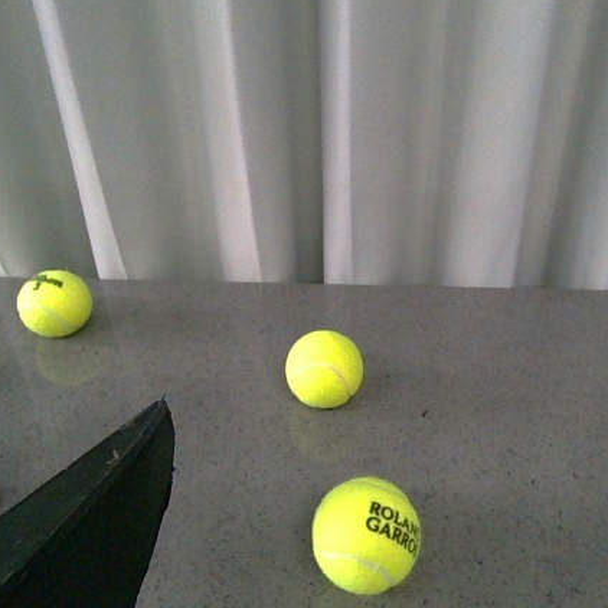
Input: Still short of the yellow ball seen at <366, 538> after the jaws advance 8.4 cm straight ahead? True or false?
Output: true
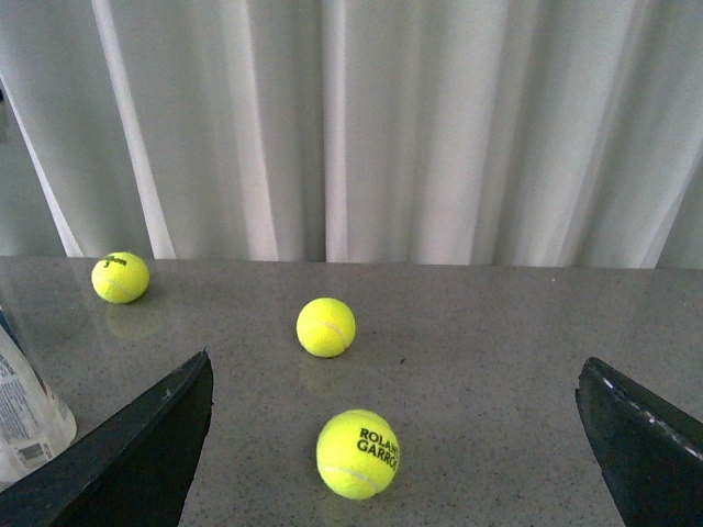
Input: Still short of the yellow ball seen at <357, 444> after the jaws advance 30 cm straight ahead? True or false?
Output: false
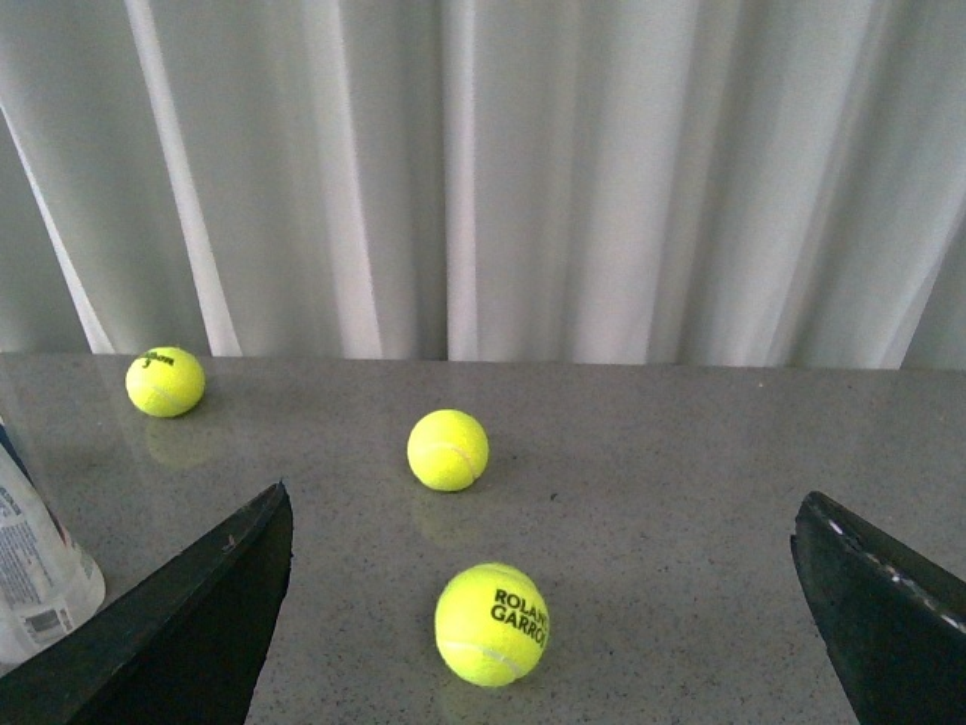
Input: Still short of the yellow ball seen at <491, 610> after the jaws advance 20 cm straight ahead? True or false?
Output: false
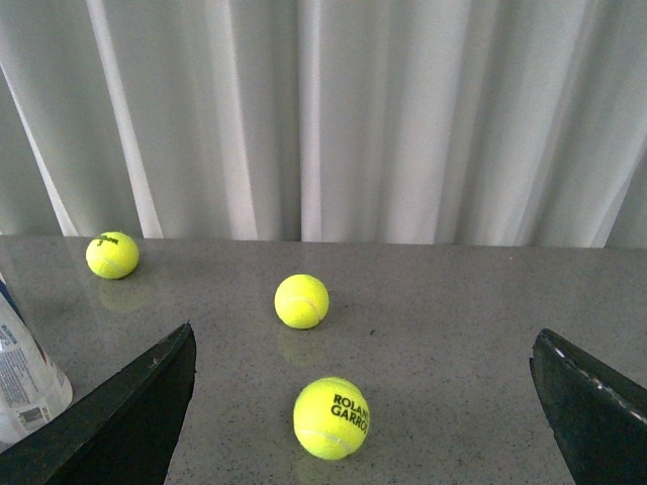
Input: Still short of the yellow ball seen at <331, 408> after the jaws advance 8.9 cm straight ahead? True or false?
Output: true
